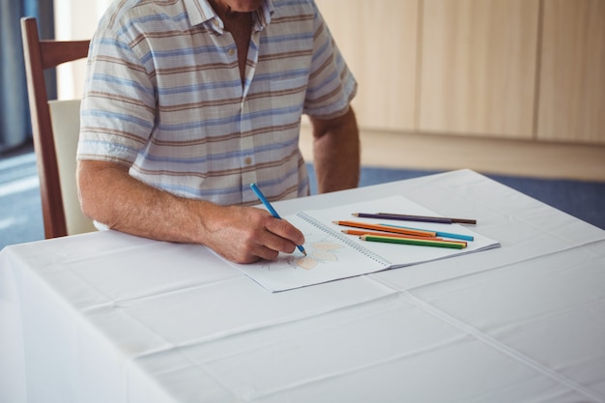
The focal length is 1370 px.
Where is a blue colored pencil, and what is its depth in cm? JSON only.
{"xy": [440, 233], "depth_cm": 222.6}
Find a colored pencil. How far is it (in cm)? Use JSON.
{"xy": [415, 242], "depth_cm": 219.6}
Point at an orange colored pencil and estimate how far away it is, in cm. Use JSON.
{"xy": [387, 228], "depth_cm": 223.8}
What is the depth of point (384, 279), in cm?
207.2
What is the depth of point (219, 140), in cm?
258.4
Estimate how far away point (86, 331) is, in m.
1.929
